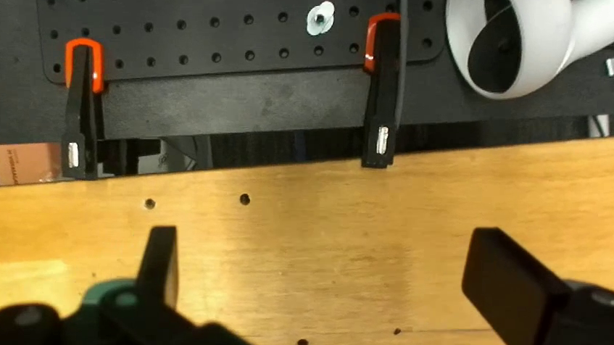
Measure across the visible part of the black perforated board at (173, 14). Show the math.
Physical size ≈ 30.6 cm
Opposite edges: (38, 22), (396, 3)
Size in the image = √((396 − 38)² + (22 − 3)²) = 359 px
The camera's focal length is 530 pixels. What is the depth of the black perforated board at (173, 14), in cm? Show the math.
Distance = focal length × physical size / size in the image = 530 × 30.6 / 359 = 45.2 cm
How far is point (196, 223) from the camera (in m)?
0.46
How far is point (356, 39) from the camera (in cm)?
43.4
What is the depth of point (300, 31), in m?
0.44
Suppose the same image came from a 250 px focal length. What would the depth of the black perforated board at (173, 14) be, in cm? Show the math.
Distance = focal length × physical size / size in the image = 250 × 30.6 / 359 = 21.3 cm
